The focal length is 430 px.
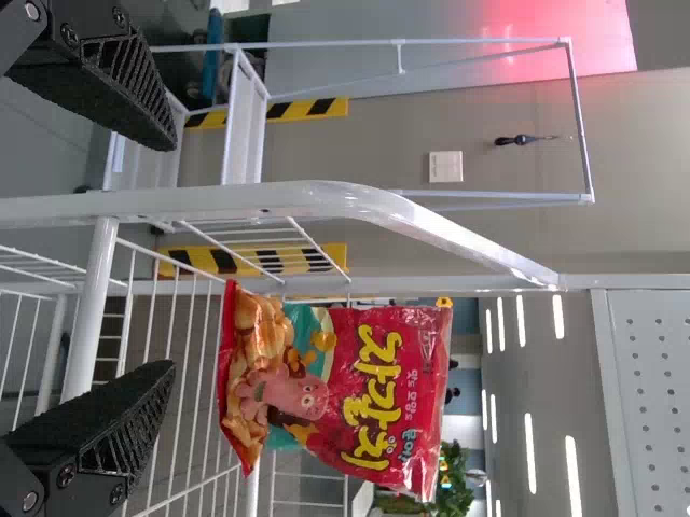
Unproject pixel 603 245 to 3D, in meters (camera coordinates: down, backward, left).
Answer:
(-0.031, -1.377, -0.849)

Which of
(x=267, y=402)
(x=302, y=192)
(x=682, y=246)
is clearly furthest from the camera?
(x=682, y=246)

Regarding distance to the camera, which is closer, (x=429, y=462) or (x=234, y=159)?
(x=429, y=462)

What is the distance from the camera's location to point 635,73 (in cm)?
151.6

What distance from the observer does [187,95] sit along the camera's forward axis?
6.168ft

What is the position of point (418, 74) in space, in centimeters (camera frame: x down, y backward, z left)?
(-71.5, -167.6, -29.6)

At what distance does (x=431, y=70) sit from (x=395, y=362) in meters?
1.559

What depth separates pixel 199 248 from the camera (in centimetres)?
165.8

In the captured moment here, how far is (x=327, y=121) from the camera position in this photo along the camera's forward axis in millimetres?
1704

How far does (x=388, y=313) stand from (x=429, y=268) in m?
1.100

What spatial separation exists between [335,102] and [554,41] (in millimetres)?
821

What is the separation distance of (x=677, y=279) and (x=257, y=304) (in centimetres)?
39.2

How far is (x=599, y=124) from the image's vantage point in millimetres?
1490

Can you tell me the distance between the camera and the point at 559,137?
4.861 ft

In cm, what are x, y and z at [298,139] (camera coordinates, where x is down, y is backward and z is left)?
(-46.3, -170.5, 18.6)

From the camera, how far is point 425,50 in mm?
1697

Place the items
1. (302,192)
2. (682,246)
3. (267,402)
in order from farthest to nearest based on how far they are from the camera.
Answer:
1. (682,246)
2. (267,402)
3. (302,192)

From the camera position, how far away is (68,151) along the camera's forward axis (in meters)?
1.293

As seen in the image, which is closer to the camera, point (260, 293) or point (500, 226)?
point (260, 293)

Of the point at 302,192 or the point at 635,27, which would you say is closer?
the point at 302,192

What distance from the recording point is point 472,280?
17.08 inches

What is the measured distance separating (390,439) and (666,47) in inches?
74.15

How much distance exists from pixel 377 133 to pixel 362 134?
5.9 centimetres
